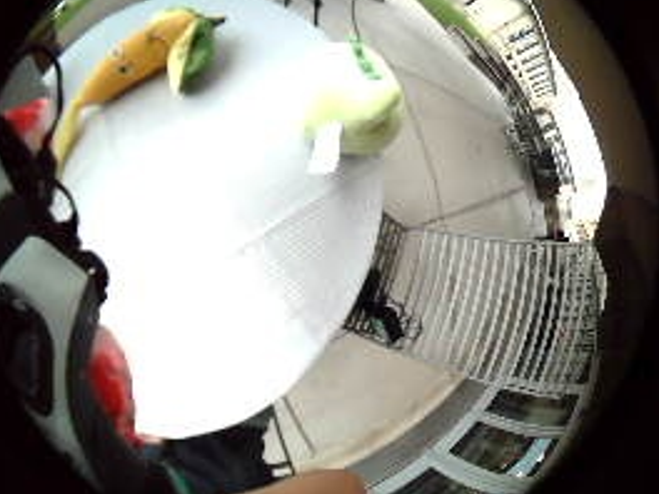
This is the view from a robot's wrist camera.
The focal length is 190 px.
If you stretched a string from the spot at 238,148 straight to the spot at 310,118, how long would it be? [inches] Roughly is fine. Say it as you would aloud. Three inches
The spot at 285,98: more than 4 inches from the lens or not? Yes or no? Yes
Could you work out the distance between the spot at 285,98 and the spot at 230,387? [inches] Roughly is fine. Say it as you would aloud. Thirteen inches
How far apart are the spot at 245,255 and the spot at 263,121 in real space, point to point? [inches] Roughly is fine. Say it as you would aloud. Six inches
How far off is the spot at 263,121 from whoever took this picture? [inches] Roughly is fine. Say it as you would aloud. Seven inches
